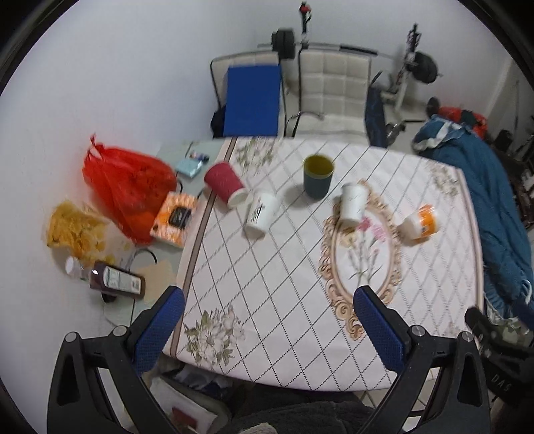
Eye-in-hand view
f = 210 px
Question: If a plate must go to the right of both the orange-and-white cup at [419, 223] and the dark green cup at [318, 180] in the image, which one must it go beside, the dark green cup at [318, 180] or the orange-and-white cup at [419, 223]?
A. the dark green cup
B. the orange-and-white cup
Answer: B

Question: In the camera image, which way does the gripper travel when it goes straight from the white cup at [261, 215] over to the orange-and-white cup at [419, 223]: left or right?
A. left
B. right
Answer: B

Question: Should someone behind the camera, looking the same way, grab the box at [174, 220] with their left or right hand if they want to reach across their body?
A. right
B. left
Answer: A

Question: If this photo were turned upside down, would the bottle at [113, 282] show up to the left or right of the red cup at [224, 184]?
A. right
B. left
Answer: A

Question: If you widened the canvas to add room next to the white cup at [261, 215] on the side away from the bottle at [113, 282], which edge would you extend, left or right?
A. right
B. left
Answer: A

Question: Would a small pan to the left move the red bag at [127, 187] closer to the edge of the picture?
A. no
B. yes
Answer: A

